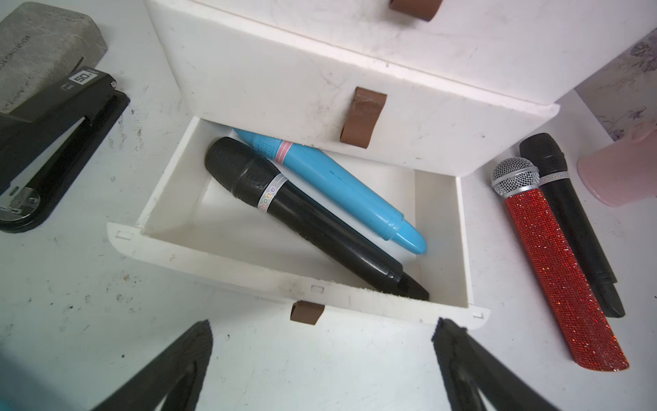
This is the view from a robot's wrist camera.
whats closer to the camera the black microphone near x=302, y=217 or point x=309, y=77
=> point x=309, y=77
whats closer to the camera the blue microphone near x=330, y=177 or point x=489, y=28
=> point x=489, y=28
whats closer to the camera point x=309, y=209 or point x=182, y=357
=> point x=182, y=357
